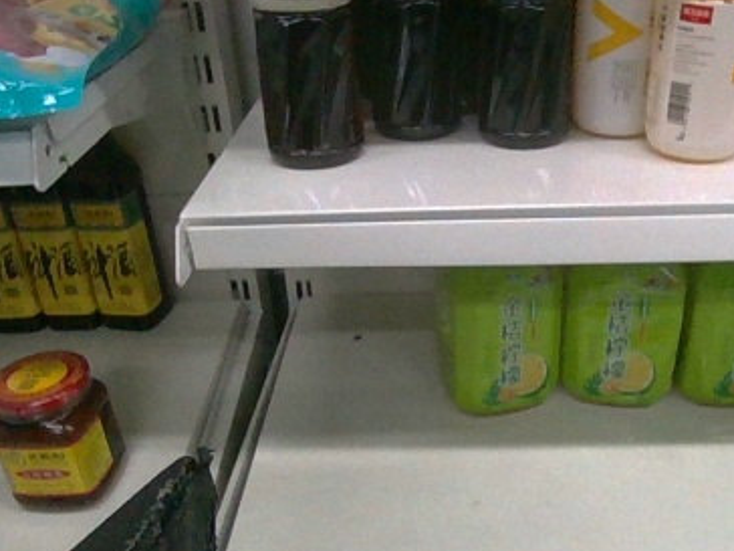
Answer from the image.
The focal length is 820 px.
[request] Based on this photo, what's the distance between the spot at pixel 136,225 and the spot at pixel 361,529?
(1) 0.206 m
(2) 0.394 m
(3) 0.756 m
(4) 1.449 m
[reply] (2) 0.394 m
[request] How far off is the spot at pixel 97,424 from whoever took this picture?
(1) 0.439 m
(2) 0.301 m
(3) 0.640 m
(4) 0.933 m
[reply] (3) 0.640 m
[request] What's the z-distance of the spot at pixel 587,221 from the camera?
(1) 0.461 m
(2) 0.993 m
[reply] (1) 0.461 m
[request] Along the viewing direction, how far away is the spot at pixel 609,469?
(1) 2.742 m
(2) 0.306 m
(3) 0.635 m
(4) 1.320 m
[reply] (3) 0.635 m
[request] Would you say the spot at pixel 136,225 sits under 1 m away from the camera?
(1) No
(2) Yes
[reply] (2) Yes
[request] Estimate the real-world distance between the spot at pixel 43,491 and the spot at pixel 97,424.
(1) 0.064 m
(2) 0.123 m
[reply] (1) 0.064 m
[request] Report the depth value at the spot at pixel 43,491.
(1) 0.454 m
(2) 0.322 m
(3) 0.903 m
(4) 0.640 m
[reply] (4) 0.640 m
